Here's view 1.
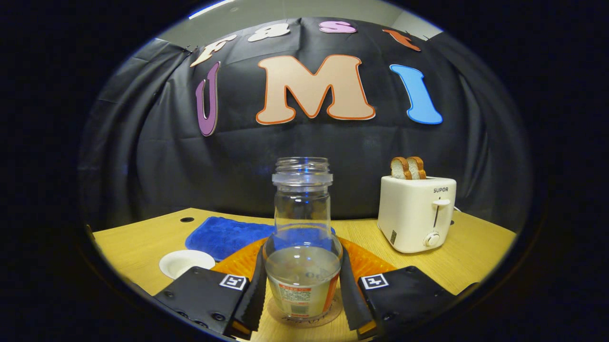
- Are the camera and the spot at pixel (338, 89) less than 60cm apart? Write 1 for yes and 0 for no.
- 1
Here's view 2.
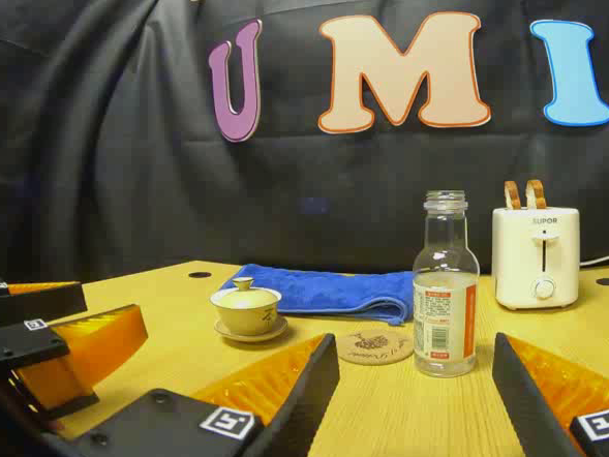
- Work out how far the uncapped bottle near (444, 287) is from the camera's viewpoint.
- The range from the camera to the uncapped bottle near (444, 287) is 26.3cm.
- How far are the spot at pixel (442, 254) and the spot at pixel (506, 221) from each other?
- The spot at pixel (442, 254) and the spot at pixel (506, 221) sit about 21.8cm from each other.
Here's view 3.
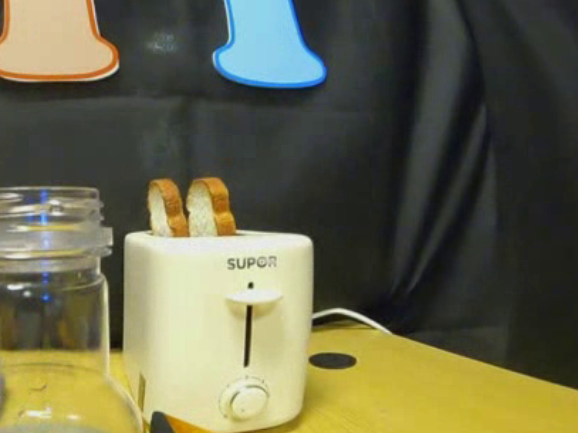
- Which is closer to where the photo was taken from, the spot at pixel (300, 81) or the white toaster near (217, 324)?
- Comparing the spot at pixel (300, 81) with the white toaster near (217, 324), the nearer to the camera is the white toaster near (217, 324).
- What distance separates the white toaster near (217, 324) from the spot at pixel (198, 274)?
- The white toaster near (217, 324) and the spot at pixel (198, 274) are 4.2cm apart.
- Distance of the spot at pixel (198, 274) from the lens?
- The camera depth at the spot at pixel (198, 274) is 29.8cm.
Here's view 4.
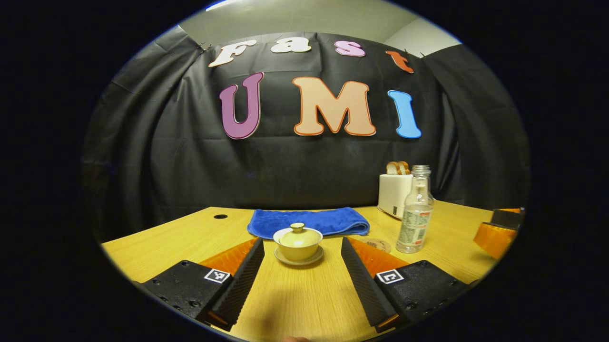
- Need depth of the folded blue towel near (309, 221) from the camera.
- The folded blue towel near (309, 221) sits 39.0cm from the camera.
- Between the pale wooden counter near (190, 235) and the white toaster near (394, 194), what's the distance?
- The real-world distance between the pale wooden counter near (190, 235) and the white toaster near (394, 194) is approximately 62.6cm.
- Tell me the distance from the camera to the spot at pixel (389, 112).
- The range from the camera to the spot at pixel (389, 112) is 58.0cm.
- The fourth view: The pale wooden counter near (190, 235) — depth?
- From the look of it, the pale wooden counter near (190, 235) is 29.0cm from the camera.
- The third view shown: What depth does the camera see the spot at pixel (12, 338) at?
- The depth of the spot at pixel (12, 338) is 8.7cm.
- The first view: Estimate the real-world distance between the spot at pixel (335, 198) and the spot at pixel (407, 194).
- A straight line from the spot at pixel (335, 198) to the spot at pixel (407, 194) would be 25.7cm long.
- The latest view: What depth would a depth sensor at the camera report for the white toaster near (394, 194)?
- The z-distance from the camera to the white toaster near (394, 194) is 43.3cm.
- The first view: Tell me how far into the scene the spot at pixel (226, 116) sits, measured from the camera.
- Seen from the camera, the spot at pixel (226, 116) lies at a depth of 46.6cm.
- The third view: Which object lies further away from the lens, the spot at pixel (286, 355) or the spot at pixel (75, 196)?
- Comparing the spot at pixel (75, 196) and the spot at pixel (286, 355), the more distant object is the spot at pixel (286, 355).
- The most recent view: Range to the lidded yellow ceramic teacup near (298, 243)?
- The z-distance from the camera to the lidded yellow ceramic teacup near (298, 243) is 22.1cm.
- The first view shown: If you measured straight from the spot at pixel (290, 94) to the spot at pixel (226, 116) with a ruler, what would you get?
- The 3D distance between the spot at pixel (290, 94) and the spot at pixel (226, 116) comes to 25.1cm.
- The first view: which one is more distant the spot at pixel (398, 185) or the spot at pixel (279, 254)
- Given the spot at pixel (398, 185) and the spot at pixel (279, 254), the farther one from the lens is the spot at pixel (398, 185).
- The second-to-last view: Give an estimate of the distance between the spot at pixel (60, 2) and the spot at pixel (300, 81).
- The Euclidean distance from the spot at pixel (60, 2) to the spot at pixel (300, 81) measures 32.3cm.
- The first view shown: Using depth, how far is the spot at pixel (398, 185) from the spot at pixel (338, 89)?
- The direct distance between the spot at pixel (398, 185) and the spot at pixel (338, 89) works out to 36.4cm.
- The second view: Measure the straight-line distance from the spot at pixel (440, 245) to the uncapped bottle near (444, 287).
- Going straight from the spot at pixel (440, 245) to the uncapped bottle near (444, 287) covers 4.3cm.
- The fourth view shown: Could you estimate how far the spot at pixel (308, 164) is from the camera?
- The z-distance from the camera to the spot at pixel (308, 164) is 59.3cm.
